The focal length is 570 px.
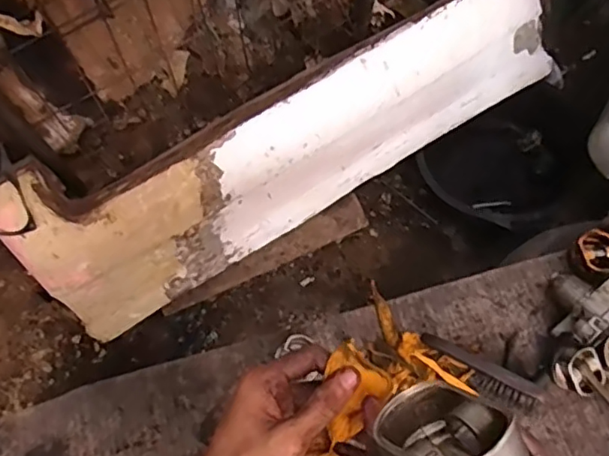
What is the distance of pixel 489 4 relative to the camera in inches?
52.08

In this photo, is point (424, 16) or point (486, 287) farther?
point (424, 16)

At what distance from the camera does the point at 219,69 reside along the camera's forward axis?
57.12 inches

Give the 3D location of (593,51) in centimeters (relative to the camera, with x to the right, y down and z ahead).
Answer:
(87.6, -53.6, 171.9)

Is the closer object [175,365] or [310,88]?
[175,365]

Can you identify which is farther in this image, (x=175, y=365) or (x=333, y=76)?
(x=333, y=76)

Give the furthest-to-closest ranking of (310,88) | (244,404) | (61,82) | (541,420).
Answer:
(310,88), (61,82), (541,420), (244,404)

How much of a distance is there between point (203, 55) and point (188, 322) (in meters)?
0.672

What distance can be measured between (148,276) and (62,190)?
26.9 cm

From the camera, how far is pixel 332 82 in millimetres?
1224

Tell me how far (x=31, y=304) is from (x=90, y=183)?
0.332 m

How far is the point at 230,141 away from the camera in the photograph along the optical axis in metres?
1.184

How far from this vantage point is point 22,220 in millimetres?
1055

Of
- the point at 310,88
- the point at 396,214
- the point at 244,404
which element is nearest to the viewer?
the point at 244,404

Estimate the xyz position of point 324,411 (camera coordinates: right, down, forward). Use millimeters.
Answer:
(12, 111, 344)

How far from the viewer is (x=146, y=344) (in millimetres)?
1379

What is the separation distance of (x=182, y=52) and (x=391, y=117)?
0.504 m

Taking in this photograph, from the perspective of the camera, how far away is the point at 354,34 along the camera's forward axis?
4.758 feet

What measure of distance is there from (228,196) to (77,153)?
0.378m

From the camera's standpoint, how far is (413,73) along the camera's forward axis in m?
1.307

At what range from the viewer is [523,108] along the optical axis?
61.62 inches

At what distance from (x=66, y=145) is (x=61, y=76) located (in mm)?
206

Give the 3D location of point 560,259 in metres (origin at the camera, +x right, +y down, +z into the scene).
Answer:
(0.434, 0.054, 0.962)
